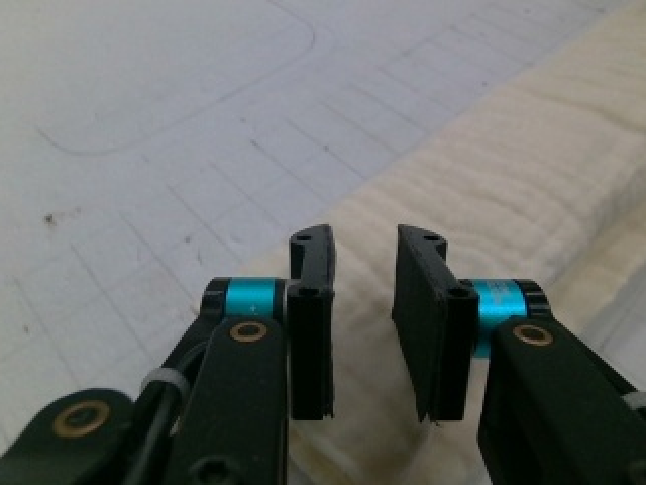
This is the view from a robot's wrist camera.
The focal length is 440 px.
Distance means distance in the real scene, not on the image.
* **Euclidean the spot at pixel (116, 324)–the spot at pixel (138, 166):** 3 inches
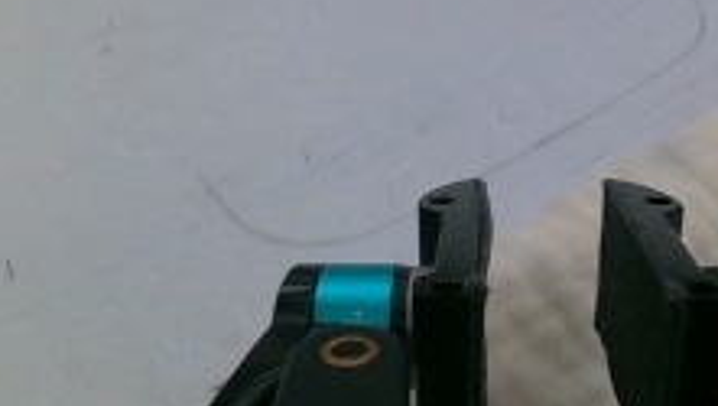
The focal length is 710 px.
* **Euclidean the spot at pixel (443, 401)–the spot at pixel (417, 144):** 4 inches
